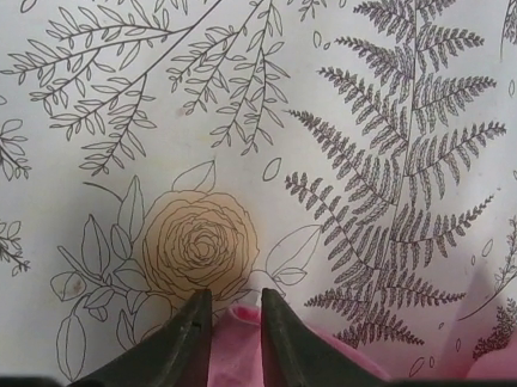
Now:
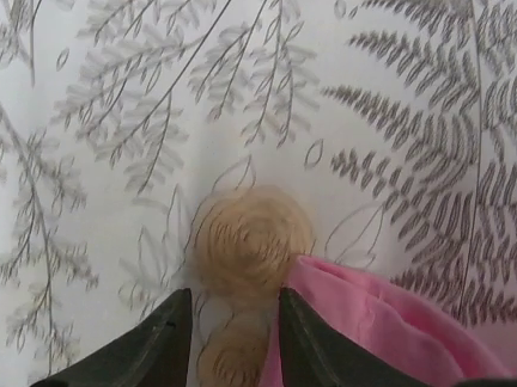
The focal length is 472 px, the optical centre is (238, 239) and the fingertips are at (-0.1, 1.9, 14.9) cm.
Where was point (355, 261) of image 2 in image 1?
[290, 276]
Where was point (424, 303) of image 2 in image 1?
[338, 320]
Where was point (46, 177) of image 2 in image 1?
out of view
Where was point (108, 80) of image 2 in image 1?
[79, 44]
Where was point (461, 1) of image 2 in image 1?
[407, 63]
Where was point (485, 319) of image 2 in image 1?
[379, 337]
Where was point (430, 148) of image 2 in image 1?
[364, 184]
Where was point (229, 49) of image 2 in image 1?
[212, 47]
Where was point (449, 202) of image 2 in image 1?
[371, 233]
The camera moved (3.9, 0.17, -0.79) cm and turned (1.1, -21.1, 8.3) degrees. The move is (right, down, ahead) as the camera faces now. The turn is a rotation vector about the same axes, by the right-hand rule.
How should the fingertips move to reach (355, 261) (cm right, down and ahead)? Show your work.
Match in image 1: (290, 276)
Lens distortion: small
Corrected for the turn = (290, 276) rotated by (-1.1, 21.1, -8.3) degrees = (489, 268)
Shift in x = 489 − 355 = 134 px
Pixels from centre = 489 − 238 = 251 px
Depth = (focal length × move right − pixels from centre × move ahead) ÷ shift = (472 × 3.9 − 251 × (-0.79)) ÷ 134 = (1840.8 − (-198.29)) ÷ 134 = 2039.09 ÷ 134 = 15.2 cm
Right of the camera = (x − centre x) × depth ÷ focal length = (355 − 238) × 15.2 ÷ 472 = 3.8 cm
Down from the camera = (y − centre y) × depth ÷ focal length = (261 − 239) × 15.2 ÷ 472 = 0.7 cm
Offset = (right, down, depth) − fingertips = (3.8, 0.7, 15.2) − (-0.1, 1.9, 14.9) = (3.9, -1.2, 0.3) cm
Between the fingers? maybe
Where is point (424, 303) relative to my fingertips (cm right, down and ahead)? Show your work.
Match in image 1: (338, 320)
Lens distortion: small
Corrected for the turn = (338, 320) rotated by (-1.1, 21.1, -8.3) degrees = (560, 312)
Shift in x = 560 − 424 = 136 px
Pixels from centre = 560 − 238 = 322 px
Depth = (focal length × move right − pixels from centre × move ahead) ÷ shift = (472 × 3.9 − 322 × (-0.79)) ÷ 136 = (1840.8 − (-254.38)) ÷ 136 = 2095.18 ÷ 136 = 15.4 cm
Right of the camera = (x − centre x) × depth ÷ focal length = (424 − 238) × 15.4 ÷ 472 = 6.1 cm
Down from the camera = (y − centre y) × depth ÷ focal length = (303 − 239) × 15.4 ÷ 472 = 2.1 cm
Offset = (right, down, depth) − fingertips = (6.1, 2.1, 15.4) − (-0.1, 1.9, 14.9) = (6.2, 0.2, 0.5) cm
Between the fingers? no
